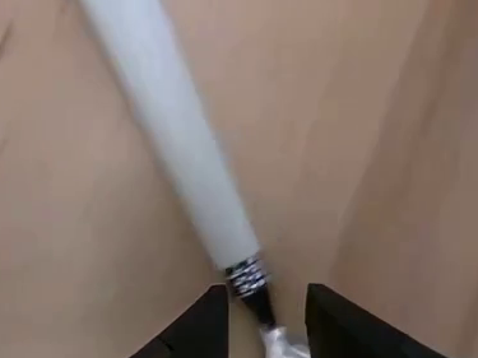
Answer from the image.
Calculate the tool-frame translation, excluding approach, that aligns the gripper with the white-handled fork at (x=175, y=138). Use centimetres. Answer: 2.5 to the left / 4.0 up
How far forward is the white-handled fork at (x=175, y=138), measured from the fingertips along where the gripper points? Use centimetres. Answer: 1.3
